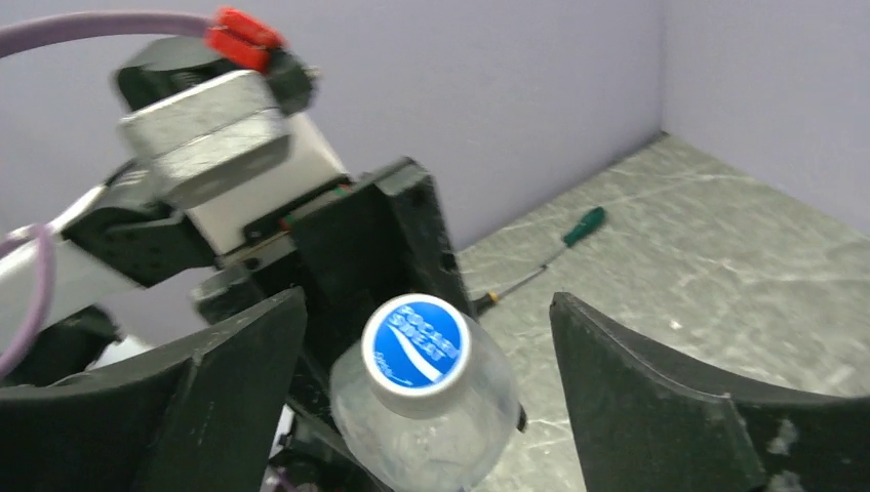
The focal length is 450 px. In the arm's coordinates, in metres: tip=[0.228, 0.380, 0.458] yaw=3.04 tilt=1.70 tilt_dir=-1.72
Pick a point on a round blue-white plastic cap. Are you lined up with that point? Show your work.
Round blue-white plastic cap: pixel (414, 333)
Where the gripper would land if lowered straight down: below the image
Gap right in the image ≈ 0.003 m
Gap up in the image ≈ -0.025 m (measured parallel to the ground, though from here the point appears above the landing spot)
Image right, in the arm's axes = (cos(yaw), sin(yaw)) = (cos(3.04), sin(3.04)) = (-0.995, 0.101)
Image up, in the arm's axes = (-sin(yaw), cos(yaw)) = (-0.101, -0.995)
Move = gap right × image right + gap up × image up = 0.003 × (-0.995, 0.101) + (-0.025) × (-0.101, -0.995) = (0.000, 0.025) m
Target = tip + move = (0.228, 0.380) + (0.000, 0.025) = (0.228, 0.405) m
Distance to move = √(0.000² + 0.025²) = 0.025 m
Lined up (within 0.02 m)? 0.025 ≥ 0.02, so no
